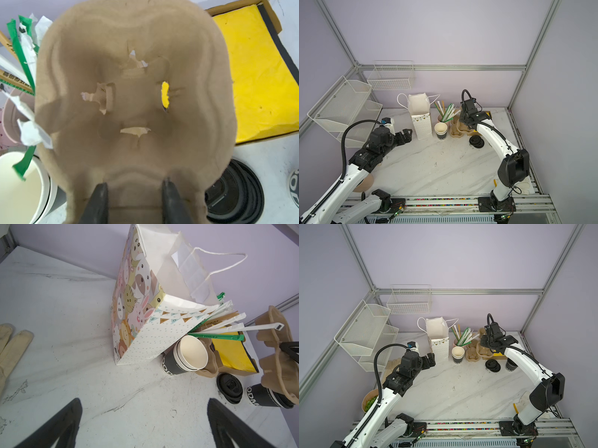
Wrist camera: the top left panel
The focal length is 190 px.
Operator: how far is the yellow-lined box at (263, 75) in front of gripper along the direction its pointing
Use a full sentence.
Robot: The forward distance from the fingertips along the approach axis to the yellow-lined box at (263, 75) is 7.9 in.
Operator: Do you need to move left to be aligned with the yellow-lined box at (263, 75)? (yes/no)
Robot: No.
